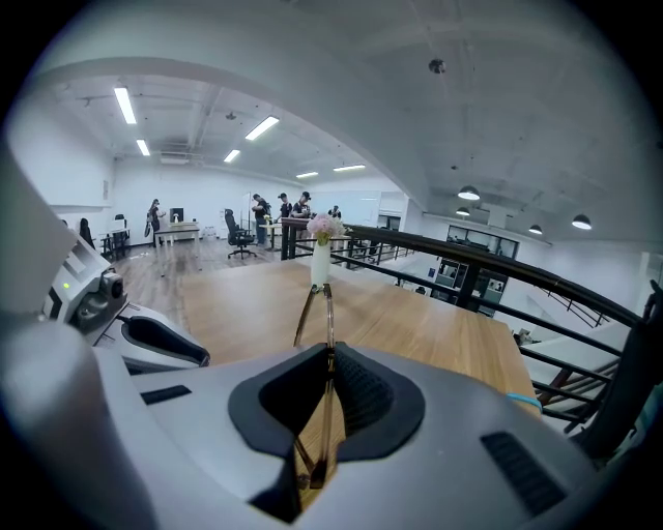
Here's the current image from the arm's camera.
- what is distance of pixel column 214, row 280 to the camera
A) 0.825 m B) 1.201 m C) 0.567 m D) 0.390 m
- C
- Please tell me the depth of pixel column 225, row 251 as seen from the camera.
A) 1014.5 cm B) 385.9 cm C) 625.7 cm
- B
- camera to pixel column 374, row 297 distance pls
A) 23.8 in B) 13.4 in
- A
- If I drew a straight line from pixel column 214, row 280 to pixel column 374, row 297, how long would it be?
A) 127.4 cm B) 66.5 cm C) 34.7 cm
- B
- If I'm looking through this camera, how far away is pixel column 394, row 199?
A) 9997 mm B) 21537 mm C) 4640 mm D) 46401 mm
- C
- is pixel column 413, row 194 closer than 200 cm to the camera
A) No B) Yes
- A
